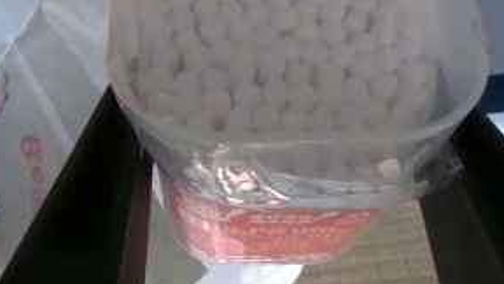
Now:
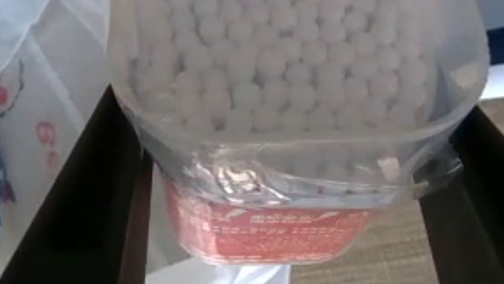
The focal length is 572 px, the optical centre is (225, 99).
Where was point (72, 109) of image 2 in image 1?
[59, 124]
